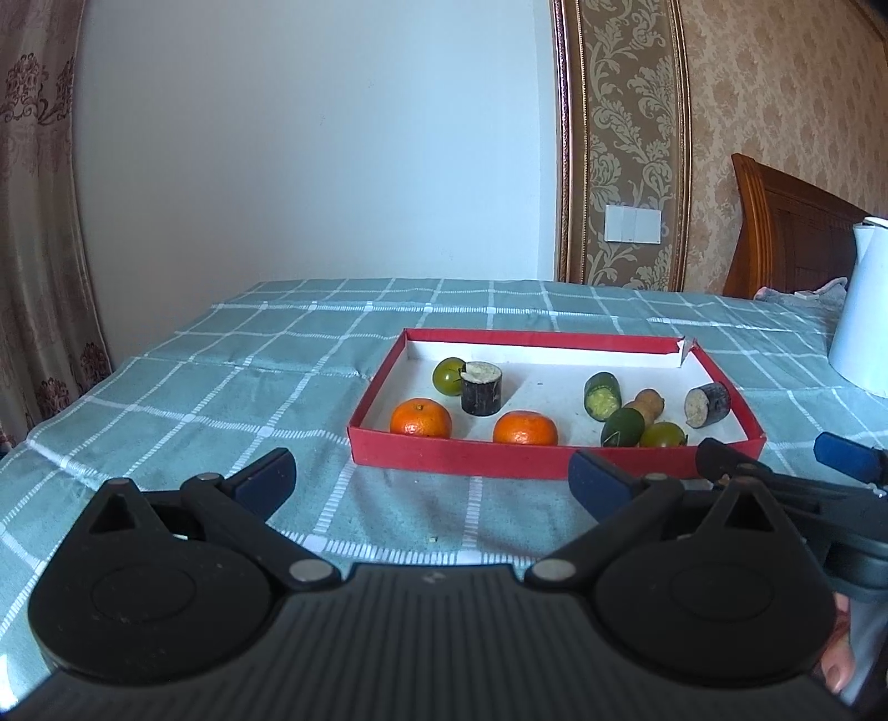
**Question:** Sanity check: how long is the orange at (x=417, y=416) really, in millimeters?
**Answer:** 40

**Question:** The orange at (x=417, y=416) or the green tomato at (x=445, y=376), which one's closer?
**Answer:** orange

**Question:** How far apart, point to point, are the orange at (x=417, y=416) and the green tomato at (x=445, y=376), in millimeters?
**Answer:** 82

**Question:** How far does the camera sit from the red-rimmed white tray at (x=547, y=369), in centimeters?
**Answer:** 40.4

